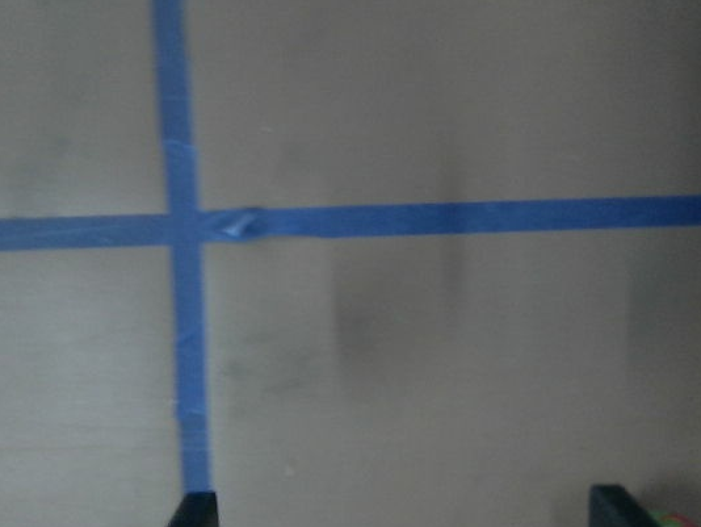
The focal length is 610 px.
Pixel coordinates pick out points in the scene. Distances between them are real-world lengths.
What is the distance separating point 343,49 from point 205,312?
93 millimetres

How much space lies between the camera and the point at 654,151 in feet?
0.641

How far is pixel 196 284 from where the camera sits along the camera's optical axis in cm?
19.7

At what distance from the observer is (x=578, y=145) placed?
194mm

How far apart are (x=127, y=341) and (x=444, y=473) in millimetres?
116

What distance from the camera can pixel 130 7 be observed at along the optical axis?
0.601 feet

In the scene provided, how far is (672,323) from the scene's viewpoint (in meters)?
0.204

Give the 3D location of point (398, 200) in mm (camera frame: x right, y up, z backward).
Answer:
(15, 20, -195)

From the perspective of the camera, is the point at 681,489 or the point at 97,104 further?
the point at 681,489

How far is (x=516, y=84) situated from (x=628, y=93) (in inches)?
1.40

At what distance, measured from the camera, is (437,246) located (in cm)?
19.7

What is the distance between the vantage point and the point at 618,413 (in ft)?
0.684

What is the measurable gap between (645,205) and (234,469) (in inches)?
6.40

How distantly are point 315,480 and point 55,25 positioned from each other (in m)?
0.166

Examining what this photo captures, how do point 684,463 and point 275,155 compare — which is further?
point 684,463

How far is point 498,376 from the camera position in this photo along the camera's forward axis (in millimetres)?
205

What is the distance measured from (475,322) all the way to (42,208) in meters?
0.143

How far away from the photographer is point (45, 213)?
192 mm

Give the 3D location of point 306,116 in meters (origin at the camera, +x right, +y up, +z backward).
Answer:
(-0.014, 0.045, -0.190)

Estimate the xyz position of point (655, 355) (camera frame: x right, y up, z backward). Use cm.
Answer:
(10.4, -3.1, -20.6)
